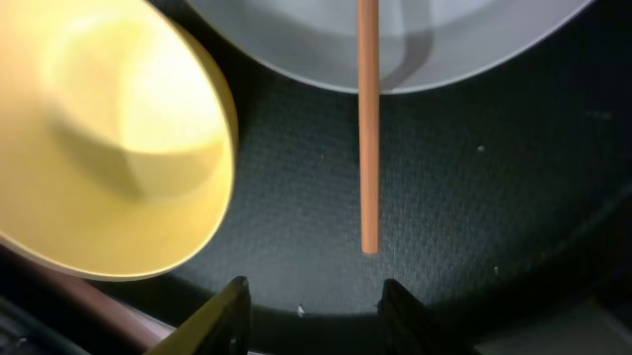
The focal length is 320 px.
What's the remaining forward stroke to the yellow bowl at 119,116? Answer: Around 80 millimeters.
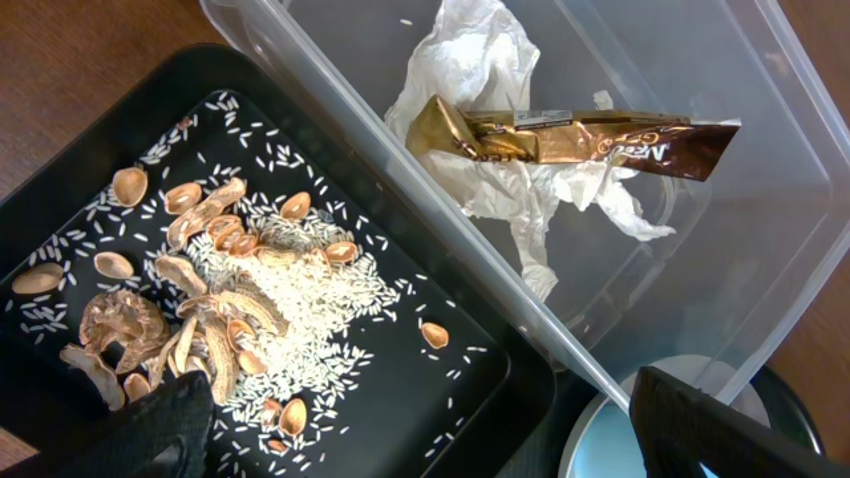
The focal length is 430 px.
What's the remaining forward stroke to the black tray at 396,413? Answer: Around 124 millimeters.
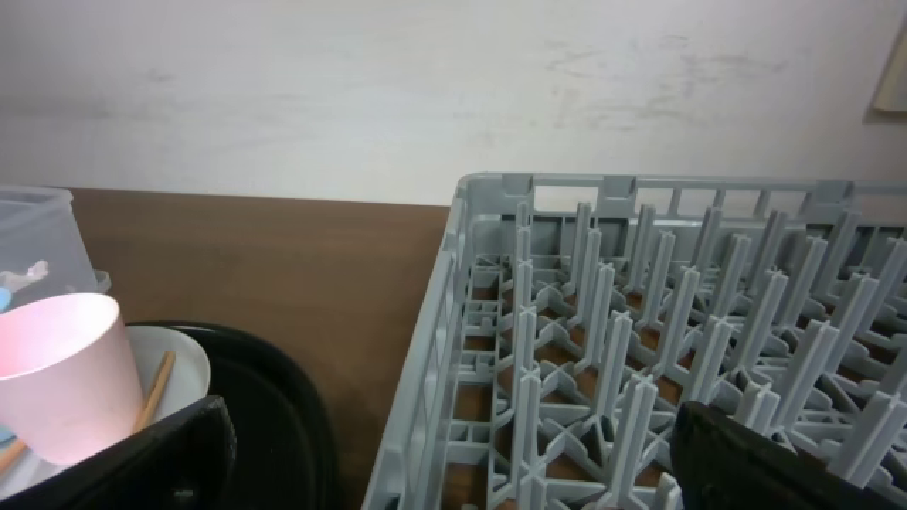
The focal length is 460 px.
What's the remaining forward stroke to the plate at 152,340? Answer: Around 228 millimeters.
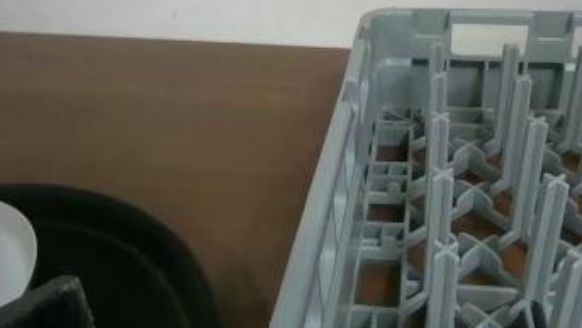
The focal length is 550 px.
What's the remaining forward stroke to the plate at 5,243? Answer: Around 204 millimeters.
